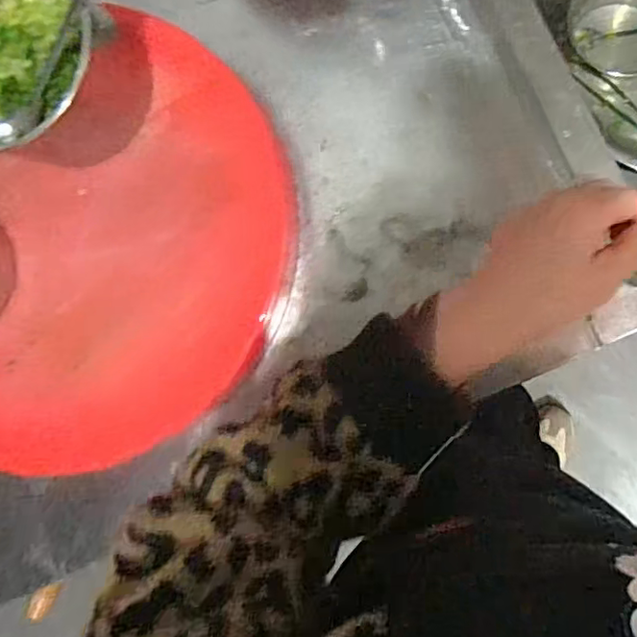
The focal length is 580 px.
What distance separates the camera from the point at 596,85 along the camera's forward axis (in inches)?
24.92

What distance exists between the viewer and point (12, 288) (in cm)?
56.0

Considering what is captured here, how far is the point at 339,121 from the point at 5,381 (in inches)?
14.30

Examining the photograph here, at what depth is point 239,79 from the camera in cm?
51.3

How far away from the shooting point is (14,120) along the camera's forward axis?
0.48 metres

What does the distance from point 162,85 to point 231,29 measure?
0.295 feet

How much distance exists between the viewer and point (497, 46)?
48.3 centimetres

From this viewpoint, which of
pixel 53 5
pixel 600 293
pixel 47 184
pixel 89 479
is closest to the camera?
pixel 600 293

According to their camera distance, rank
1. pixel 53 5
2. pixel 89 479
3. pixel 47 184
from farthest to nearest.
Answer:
pixel 89 479 > pixel 47 184 > pixel 53 5

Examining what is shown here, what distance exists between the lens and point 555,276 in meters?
0.31

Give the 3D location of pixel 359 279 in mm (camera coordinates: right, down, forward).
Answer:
(39, -37, 516)

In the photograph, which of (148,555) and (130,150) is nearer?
(148,555)

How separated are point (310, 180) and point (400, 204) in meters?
0.08

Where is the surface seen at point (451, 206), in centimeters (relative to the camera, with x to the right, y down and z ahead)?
(11.7, -9.9, 48.9)

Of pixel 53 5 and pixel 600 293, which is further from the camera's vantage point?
pixel 53 5

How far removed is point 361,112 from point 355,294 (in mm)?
164

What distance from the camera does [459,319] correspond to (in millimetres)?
317

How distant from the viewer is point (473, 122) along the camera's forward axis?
0.48m

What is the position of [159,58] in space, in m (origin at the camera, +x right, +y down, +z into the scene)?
(-0.133, -0.226, 0.506)

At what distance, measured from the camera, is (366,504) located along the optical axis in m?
0.33

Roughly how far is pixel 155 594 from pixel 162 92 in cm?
39.3

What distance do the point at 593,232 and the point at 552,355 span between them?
18.2cm

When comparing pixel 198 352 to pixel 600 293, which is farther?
pixel 198 352
